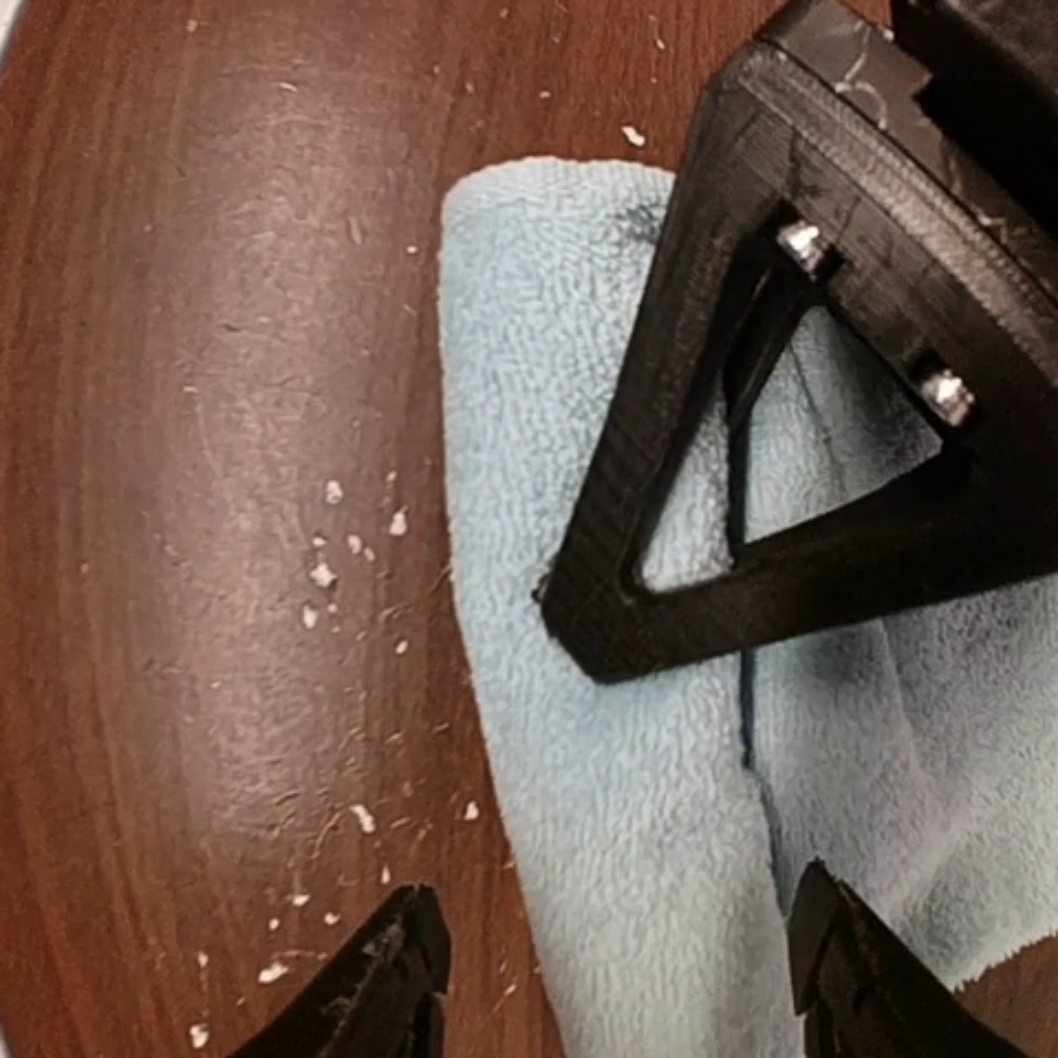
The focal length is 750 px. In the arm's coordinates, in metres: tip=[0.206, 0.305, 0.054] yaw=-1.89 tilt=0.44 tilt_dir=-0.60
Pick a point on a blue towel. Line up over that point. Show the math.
Blue towel: at (984, 759)
Going straight down, the gripper lands at: (611, 885)
Error right in the image ≈ 0.076 m
Error up in the image ≈ 0.006 m
Image right, in the arm's axes = (cos(yaw), sin(yaw)) = (cos(-1.89), sin(-1.89)) = (-0.314, -0.949)
Image up, in the arm's axes = (-sin(yaw), cos(yaw)) = (0.949, -0.314)
Move = error right * image right + error up * image up = 0.076 * (-0.314, -0.949) + 0.006 * (0.949, -0.314) = (-0.018, -0.074) m
Goal = tip + move = (0.206, 0.305) + (-0.018, -0.074) = (0.188, 0.231) m
Distance to move = sqrt((-0.018)^2 + (-0.074)^2) = 0.076 m
Already lined up (within 0.02 m)? 0.076 >= 0.02, so no
